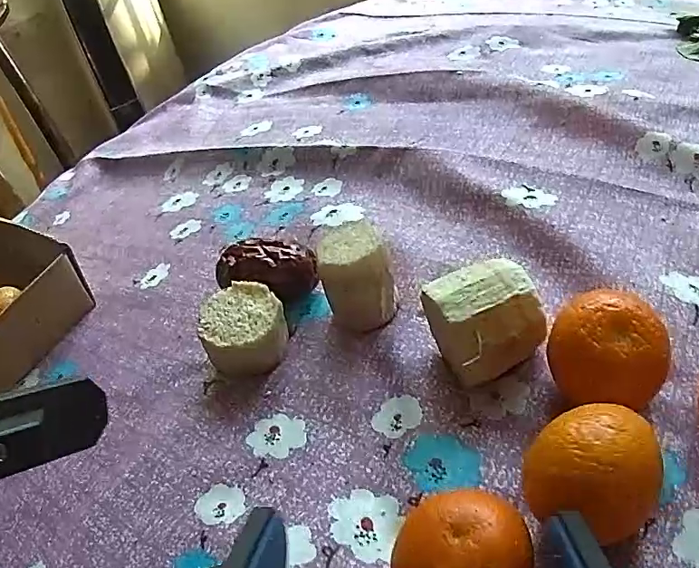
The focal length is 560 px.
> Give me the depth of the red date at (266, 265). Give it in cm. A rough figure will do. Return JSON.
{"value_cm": 22}
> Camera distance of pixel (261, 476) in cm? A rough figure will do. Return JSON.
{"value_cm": 17}
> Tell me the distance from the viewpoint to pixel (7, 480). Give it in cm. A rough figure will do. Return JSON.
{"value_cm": 20}
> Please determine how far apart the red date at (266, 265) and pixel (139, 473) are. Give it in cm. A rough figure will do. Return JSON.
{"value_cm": 9}
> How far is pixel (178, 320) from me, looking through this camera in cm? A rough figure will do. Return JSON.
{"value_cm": 25}
